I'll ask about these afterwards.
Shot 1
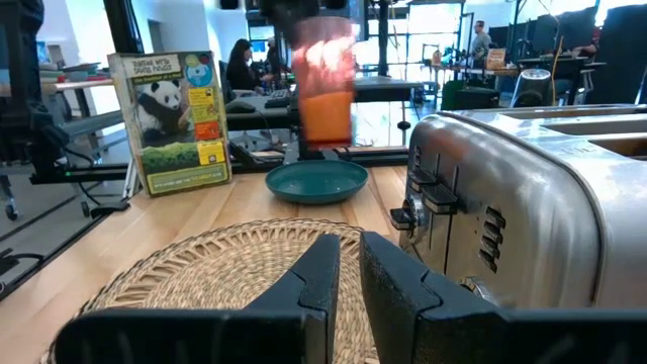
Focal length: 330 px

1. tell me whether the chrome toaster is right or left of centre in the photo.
right
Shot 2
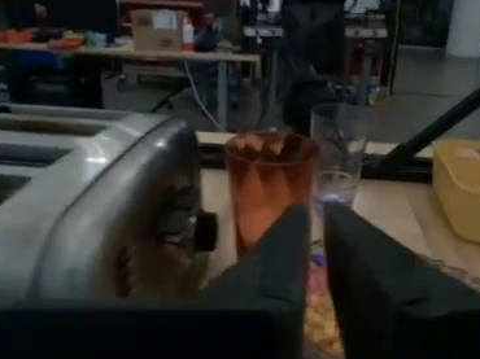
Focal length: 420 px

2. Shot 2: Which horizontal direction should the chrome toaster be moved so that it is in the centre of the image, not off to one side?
right
